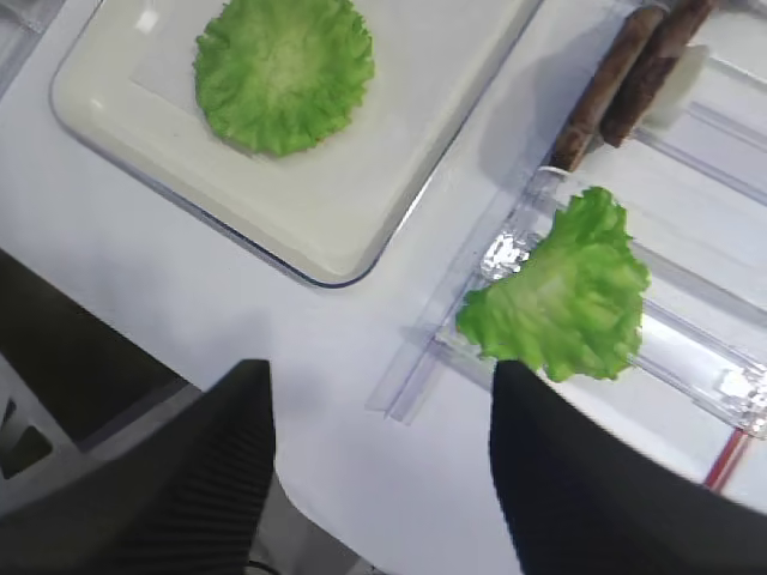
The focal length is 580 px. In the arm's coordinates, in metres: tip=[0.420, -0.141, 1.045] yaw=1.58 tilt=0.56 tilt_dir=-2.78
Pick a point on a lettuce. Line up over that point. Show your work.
Lettuce: at (563, 316)
Going straight down, the gripper lands at: (462, 366)
Offset right in the picture ≈ 0.053 m
Offset up in the picture ≈ 0.027 m
Picture right, in the arm's axes = (cos(yaw), sin(yaw)) = (cos(1.58), sin(1.58)) = (-0.009, 1.000)
Picture up, in the arm's axes = (-sin(yaw), cos(yaw)) = (-1.000, -0.009)
Move = offset right * picture right + offset up * picture up = 0.053 * (-0.009, 1.000) + 0.027 * (-1.000, -0.009) = (-0.027, 0.053) m
Goal = tip + move = (0.420, -0.141) + (-0.027, 0.053) = (0.393, -0.088) m
Distance to move = sqrt((-0.027)^2 + 0.053^2) = 0.059 m
Lined up before the move (within 0.02 m)? 0.059 >= 0.02, so no
